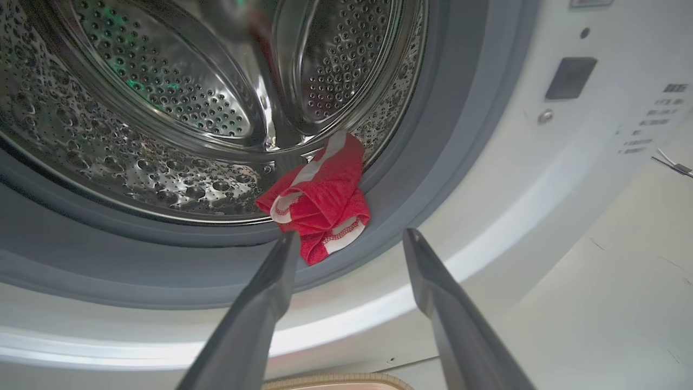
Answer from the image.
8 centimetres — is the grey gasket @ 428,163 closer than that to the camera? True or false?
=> false
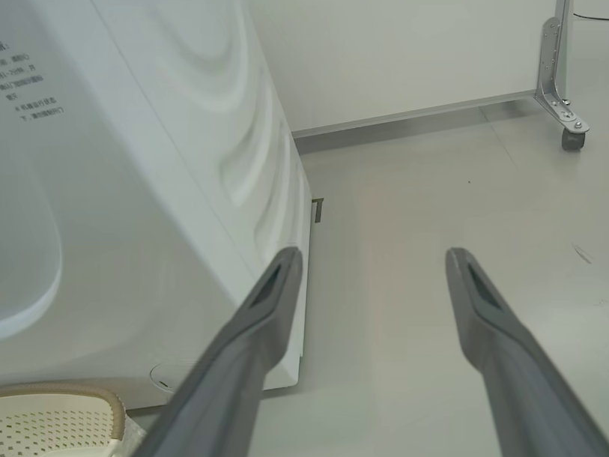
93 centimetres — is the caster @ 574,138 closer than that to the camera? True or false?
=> true
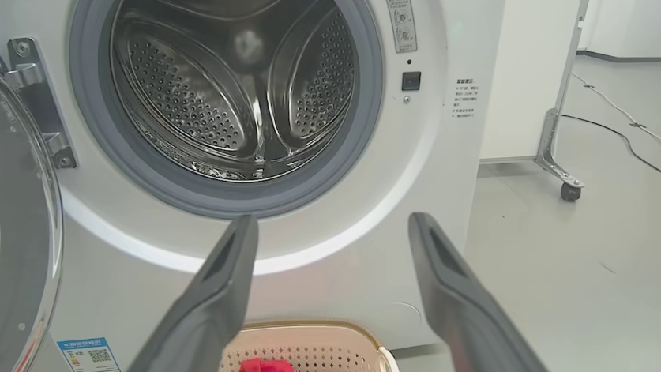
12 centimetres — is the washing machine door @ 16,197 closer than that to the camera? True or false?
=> false
